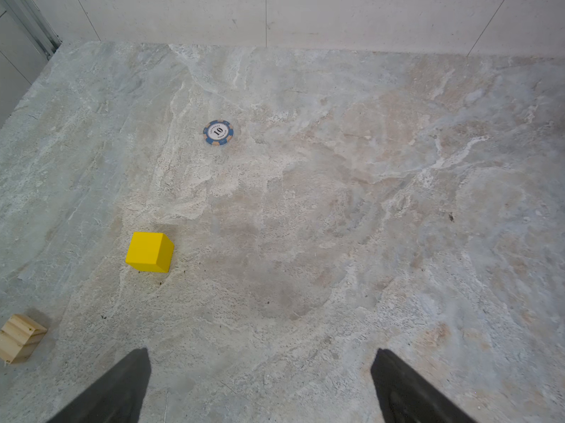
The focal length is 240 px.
| pixel <0, 210> camera range | 10.0 inches |
| closest to lens, pixel <342, 341> or the poker chip near <219, 132> | pixel <342, 341> |
| pixel <506, 21> depth value | 15.8 inches |
| pixel <338, 185> camera depth | 11.4 inches |
| pixel <189, 114> camera distance | 13.1 inches |
